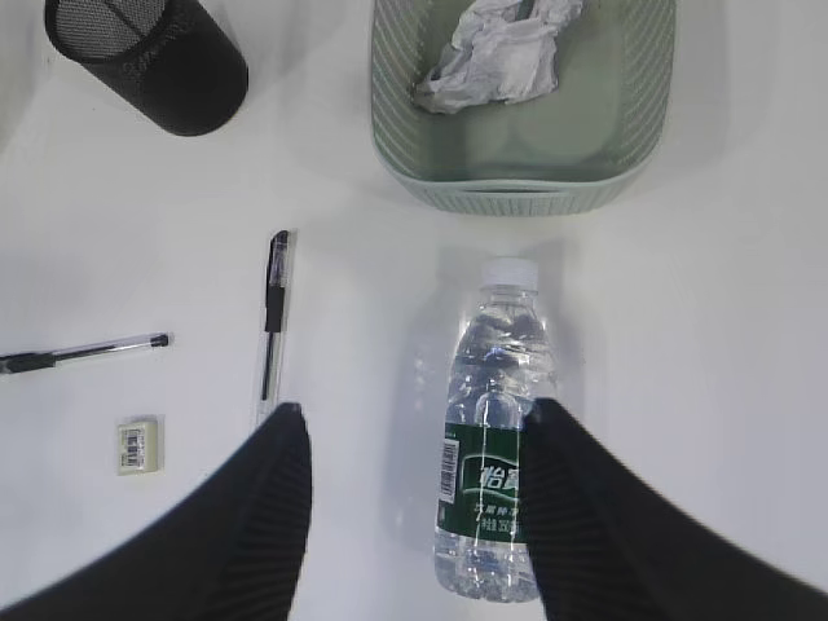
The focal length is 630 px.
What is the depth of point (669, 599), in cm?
6.1
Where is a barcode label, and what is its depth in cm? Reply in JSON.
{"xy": [449, 445], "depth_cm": 33.5}
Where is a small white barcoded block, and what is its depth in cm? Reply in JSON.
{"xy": [136, 436], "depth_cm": 40.6}
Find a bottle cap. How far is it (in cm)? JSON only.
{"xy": [501, 272], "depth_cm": 35.3}
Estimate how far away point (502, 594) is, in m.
0.313
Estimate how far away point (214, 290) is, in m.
0.430
